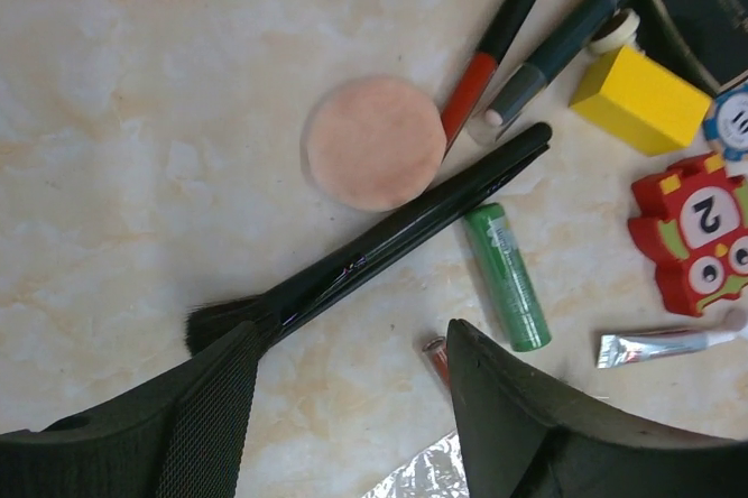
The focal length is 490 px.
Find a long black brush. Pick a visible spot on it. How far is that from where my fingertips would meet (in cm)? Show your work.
Where the fingertips would meet: pixel (352, 332), depth ≈ 14.9 cm
Long black brush: pixel (279, 309), depth ≈ 20.9 cm
Forward = object depth - fingertip depth = 20.9 - 14.9 = 6.0 cm
Right of the fingertips ≈ -3.1 cm
Down from the fingertips ≈ -0.2 cm
Distance = √(forward² + right² + down²) = √(6.0² + (-3.1)² + (-0.2)²) = 6.8 cm
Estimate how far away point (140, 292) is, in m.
0.211
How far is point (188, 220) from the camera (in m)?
0.212
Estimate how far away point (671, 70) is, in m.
0.227
